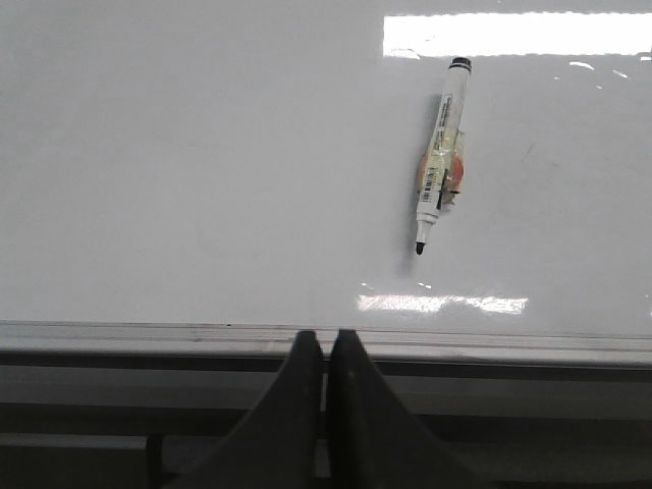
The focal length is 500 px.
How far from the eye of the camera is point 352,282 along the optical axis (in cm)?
33.3

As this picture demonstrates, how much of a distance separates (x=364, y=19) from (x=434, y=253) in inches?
7.12

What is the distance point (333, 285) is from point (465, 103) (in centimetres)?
16.2

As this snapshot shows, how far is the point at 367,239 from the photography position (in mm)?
340

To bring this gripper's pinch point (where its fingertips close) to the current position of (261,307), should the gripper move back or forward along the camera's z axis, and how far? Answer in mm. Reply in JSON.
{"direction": "forward", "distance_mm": 212}

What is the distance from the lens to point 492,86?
1.197ft

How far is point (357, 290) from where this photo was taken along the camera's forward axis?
0.332 m

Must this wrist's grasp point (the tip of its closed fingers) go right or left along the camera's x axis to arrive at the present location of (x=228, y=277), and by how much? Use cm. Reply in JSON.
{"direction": "left", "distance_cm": 6.4}

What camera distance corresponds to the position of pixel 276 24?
0.373m

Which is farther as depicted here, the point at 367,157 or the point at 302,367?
the point at 367,157

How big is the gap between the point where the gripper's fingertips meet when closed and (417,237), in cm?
21.9

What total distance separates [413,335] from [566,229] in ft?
0.419

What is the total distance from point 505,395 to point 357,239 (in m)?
0.146

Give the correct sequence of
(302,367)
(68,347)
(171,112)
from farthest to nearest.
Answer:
(171,112) → (68,347) → (302,367)

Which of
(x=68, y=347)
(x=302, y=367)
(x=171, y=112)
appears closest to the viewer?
(x=302, y=367)

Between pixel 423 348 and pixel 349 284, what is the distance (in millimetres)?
62

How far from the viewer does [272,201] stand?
344mm

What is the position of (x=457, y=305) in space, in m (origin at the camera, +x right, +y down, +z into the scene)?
(0.087, 0.053, 0.332)

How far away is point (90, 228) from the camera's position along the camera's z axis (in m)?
0.337

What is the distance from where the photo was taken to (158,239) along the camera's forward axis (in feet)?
1.102

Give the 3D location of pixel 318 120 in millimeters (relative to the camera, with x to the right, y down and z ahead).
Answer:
(-6, -74, 357)

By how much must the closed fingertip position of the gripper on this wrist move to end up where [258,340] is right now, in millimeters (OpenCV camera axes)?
(-43, 41, 205)

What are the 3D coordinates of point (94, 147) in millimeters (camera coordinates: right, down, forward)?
(-160, -53, 350)

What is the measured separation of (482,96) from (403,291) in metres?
0.153

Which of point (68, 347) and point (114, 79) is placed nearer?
point (68, 347)

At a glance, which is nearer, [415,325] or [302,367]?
[302,367]

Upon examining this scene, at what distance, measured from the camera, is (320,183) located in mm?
347
